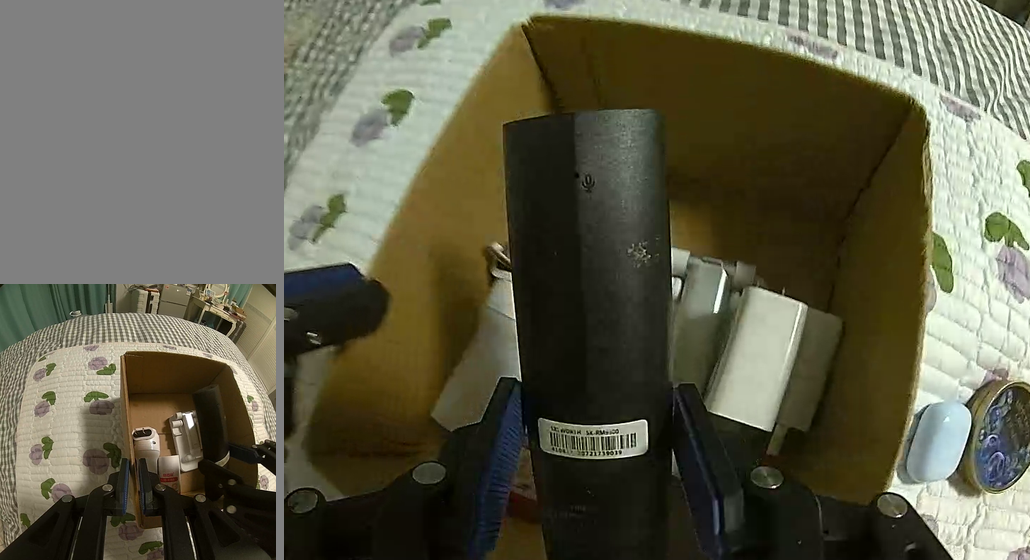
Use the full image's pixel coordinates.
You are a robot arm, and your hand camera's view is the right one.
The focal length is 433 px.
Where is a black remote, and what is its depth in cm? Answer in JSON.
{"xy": [588, 298], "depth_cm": 9.5}
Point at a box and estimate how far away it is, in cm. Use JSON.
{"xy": [741, 100], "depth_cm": 17.6}
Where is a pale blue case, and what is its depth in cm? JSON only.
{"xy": [942, 442], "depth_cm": 17.4}
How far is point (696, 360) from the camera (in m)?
0.186
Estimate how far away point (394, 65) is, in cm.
35.2
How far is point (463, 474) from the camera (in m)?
0.074
